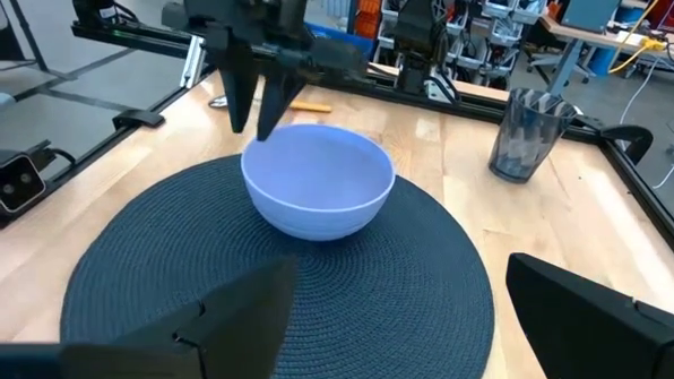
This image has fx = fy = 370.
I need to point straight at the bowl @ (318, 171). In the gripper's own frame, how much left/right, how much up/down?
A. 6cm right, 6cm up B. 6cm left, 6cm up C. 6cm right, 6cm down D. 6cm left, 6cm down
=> D
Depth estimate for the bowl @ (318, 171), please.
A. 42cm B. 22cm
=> A
